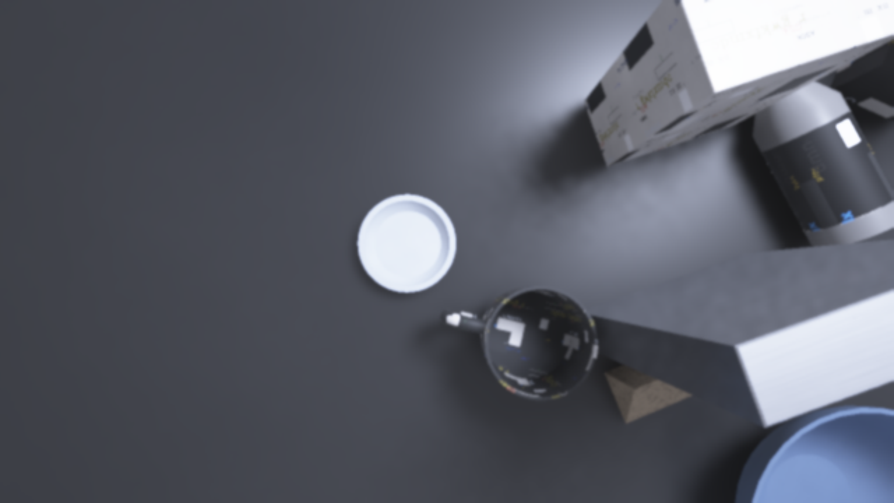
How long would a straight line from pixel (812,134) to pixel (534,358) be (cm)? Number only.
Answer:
25.1
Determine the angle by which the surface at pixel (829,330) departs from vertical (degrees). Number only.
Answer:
90
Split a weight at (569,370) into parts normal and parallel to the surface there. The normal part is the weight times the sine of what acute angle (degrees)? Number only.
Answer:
2
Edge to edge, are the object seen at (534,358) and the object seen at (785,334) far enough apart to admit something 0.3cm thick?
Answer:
yes
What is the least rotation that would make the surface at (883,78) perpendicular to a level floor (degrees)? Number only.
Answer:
0
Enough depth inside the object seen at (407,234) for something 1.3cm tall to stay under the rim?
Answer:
no
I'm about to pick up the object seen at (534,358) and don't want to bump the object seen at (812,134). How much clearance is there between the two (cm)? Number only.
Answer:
18.3
